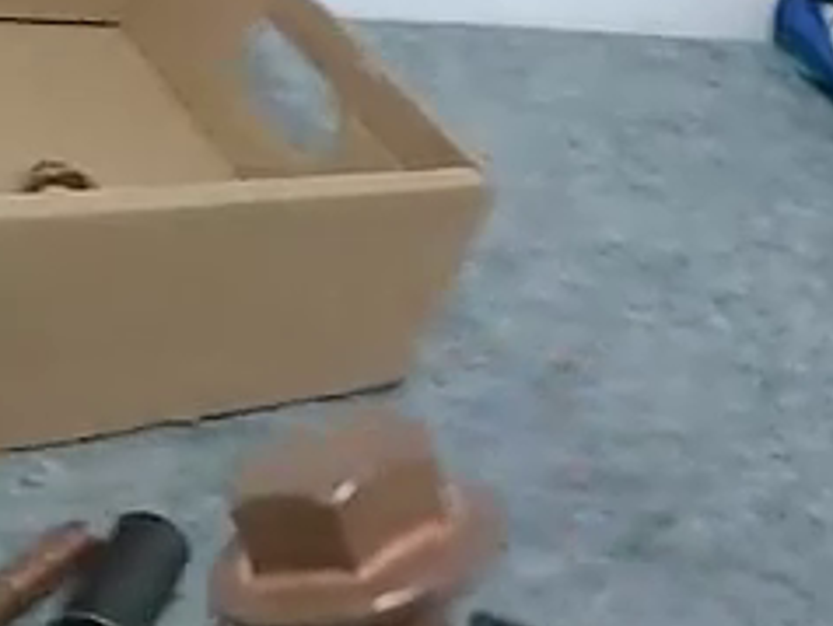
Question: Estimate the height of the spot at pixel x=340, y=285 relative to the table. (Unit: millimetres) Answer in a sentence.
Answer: Relative to the table, the height of the spot at pixel x=340, y=285 is 37 millimeters.

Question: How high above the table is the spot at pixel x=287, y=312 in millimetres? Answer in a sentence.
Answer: The spot at pixel x=287, y=312 is 31 millimeters above the table.

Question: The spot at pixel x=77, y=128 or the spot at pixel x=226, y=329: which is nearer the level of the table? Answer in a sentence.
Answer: Of the spot at pixel x=77, y=128 and the spot at pixel x=226, y=329, the spot at pixel x=77, y=128 is lower.

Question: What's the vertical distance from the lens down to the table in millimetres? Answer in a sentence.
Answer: The lens's height over the table is 242 millimeters.

